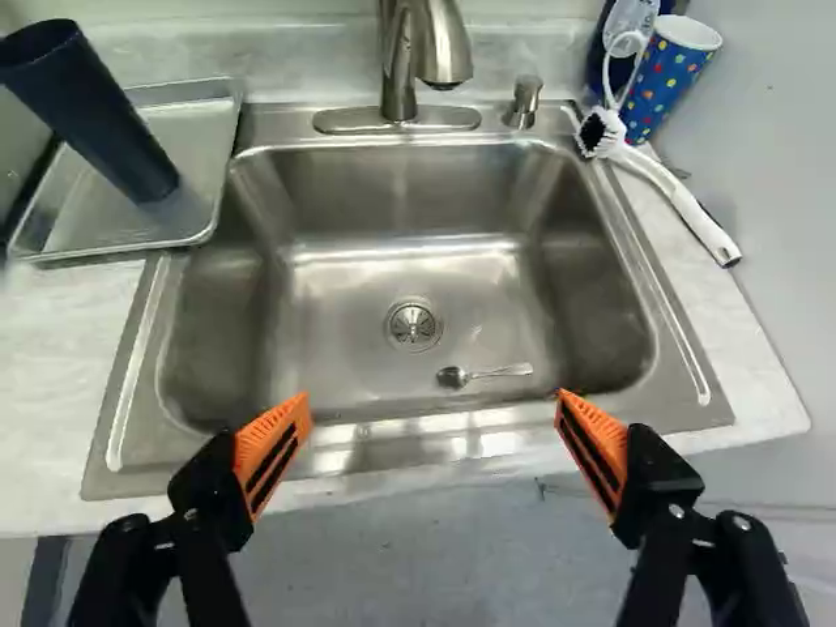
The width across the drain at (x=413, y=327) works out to 9 centimetres.
